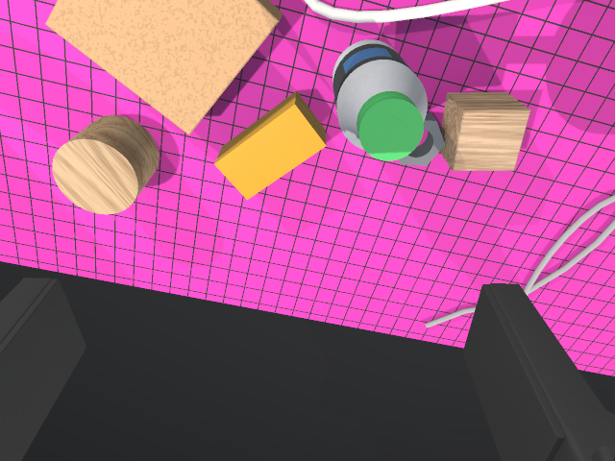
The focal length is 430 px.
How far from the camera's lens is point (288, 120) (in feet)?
0.886

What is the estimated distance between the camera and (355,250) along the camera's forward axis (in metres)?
0.362

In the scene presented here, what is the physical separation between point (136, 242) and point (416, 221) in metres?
0.230

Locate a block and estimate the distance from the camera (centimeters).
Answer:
[271, 146], 28.0 centimeters

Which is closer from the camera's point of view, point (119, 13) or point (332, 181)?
point (119, 13)

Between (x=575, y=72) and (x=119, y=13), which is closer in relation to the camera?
(x=119, y=13)

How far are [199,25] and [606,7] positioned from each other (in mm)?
243

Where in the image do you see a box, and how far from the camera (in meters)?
[168,46], 0.242 meters

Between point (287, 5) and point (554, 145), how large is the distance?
0.688 ft

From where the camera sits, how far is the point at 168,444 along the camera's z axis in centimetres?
213.0

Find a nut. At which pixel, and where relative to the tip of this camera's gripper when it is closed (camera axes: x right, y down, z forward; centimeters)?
[428, 146], offset (9.3, -7.9, 19.7)

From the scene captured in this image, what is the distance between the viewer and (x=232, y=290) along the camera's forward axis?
0.387 metres

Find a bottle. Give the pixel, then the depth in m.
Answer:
[379,100], 0.196 m

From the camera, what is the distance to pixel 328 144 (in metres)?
0.311

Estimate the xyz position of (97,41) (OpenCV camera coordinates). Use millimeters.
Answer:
(-117, -105, 241)

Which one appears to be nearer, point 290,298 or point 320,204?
point 320,204

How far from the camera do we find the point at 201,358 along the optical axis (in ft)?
5.871

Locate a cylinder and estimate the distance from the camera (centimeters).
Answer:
(106, 164), 27.2 centimeters

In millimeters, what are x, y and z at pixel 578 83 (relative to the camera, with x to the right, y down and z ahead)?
(180, -98, 286)

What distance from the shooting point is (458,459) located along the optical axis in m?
2.181

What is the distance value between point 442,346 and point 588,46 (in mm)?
1615

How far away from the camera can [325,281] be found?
0.381m
